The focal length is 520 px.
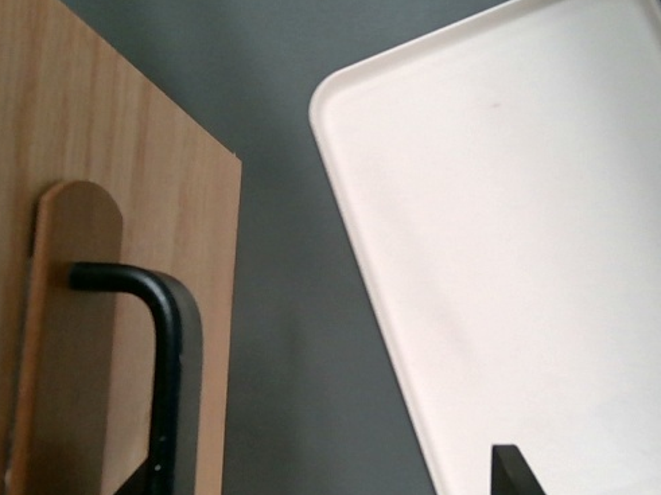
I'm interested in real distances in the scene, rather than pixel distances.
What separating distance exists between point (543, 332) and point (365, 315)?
13.0 cm

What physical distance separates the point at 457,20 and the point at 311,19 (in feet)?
0.389

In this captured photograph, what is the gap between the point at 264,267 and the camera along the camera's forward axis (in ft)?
1.364

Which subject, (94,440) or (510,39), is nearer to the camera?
(94,440)

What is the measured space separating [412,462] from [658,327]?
0.655ft

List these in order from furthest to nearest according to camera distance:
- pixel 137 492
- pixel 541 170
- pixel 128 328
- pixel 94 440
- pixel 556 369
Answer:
pixel 541 170 → pixel 556 369 → pixel 128 328 → pixel 94 440 → pixel 137 492

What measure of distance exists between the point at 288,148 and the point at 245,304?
0.426 ft

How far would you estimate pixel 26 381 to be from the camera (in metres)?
0.133

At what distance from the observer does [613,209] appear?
14.33 inches

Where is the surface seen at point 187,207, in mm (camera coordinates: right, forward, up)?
(-64, 242, 18)

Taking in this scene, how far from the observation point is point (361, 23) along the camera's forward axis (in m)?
0.429

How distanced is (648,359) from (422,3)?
321 millimetres

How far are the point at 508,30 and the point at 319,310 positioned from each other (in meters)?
0.262

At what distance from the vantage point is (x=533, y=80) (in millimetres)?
391

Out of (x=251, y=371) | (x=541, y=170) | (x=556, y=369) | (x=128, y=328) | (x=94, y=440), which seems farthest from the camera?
(x=251, y=371)

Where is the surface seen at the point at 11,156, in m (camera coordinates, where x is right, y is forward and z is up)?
(-0.083, 0.142, 0.024)

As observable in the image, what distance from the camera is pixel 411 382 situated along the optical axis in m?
0.376

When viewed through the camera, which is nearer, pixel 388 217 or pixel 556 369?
pixel 556 369

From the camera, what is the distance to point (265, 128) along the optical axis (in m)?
0.433

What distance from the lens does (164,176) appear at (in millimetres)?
224

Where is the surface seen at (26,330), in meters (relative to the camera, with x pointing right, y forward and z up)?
(-0.078, 0.137, -0.021)

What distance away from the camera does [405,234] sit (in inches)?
15.53

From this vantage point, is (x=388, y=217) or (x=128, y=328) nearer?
(x=128, y=328)
